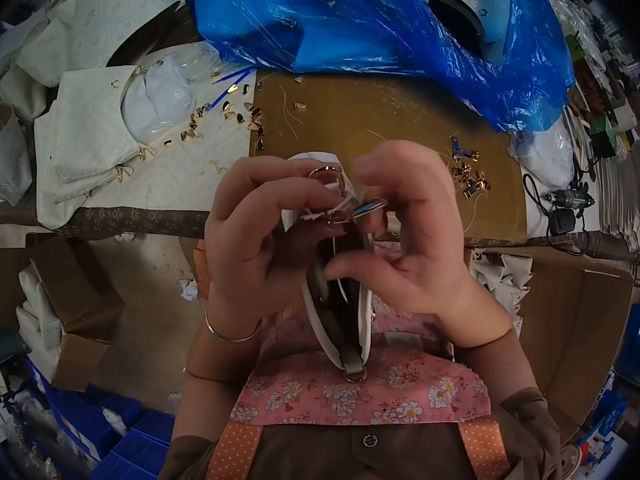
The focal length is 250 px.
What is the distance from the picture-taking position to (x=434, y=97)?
32.2cm

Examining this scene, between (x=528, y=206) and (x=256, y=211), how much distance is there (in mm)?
473

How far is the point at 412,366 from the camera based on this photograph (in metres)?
0.203

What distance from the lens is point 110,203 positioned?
30.9cm

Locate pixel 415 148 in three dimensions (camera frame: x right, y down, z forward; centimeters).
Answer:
(5.0, -4.8, 11.6)

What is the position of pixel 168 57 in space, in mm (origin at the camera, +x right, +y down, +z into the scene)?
(-257, -322, 277)

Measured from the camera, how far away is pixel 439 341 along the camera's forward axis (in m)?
0.309

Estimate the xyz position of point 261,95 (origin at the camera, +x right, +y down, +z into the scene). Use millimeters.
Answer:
(-85, -217, 316)

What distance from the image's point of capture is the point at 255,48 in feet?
0.871

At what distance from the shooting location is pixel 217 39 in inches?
9.98

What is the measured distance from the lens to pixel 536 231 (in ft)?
1.099

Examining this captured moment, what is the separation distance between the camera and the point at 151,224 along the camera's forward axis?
33.1cm

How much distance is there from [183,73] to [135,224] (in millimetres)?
273

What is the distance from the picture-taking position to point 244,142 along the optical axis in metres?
0.322
